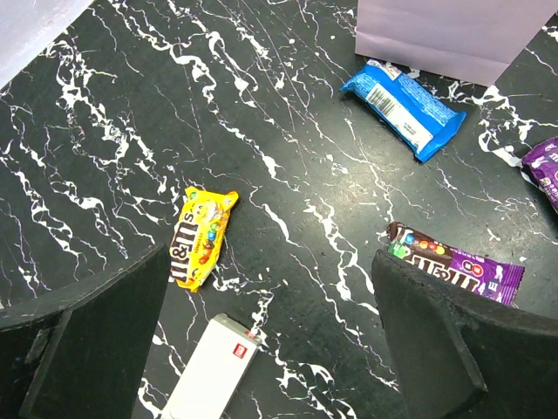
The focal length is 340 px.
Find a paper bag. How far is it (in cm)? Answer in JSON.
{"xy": [466, 39], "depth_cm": 30.6}
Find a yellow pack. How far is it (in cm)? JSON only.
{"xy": [196, 242], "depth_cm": 37.7}
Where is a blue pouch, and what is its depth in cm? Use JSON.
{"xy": [425, 122], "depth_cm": 35.1}
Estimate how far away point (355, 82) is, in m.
0.356
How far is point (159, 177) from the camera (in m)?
0.422
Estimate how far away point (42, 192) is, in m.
0.452
